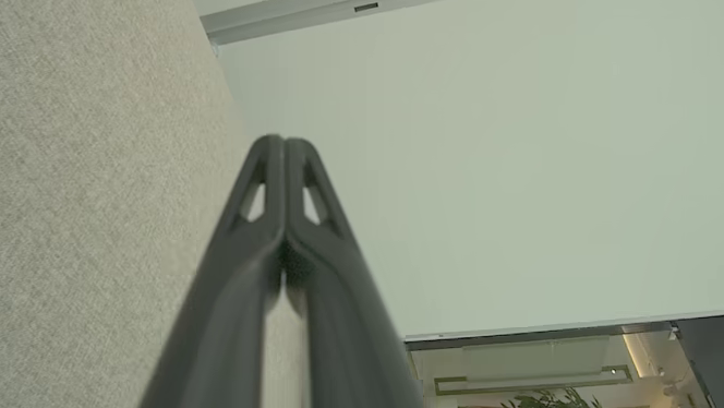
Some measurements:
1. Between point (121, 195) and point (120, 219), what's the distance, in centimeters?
1.2 centimeters.
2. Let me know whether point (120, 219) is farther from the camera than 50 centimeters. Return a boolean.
False
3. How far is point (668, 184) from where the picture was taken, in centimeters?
105.6 centimeters.
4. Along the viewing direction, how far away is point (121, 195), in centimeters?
24.7 centimeters.
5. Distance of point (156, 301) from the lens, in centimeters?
27.3 centimeters.
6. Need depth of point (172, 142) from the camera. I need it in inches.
12.1 inches.
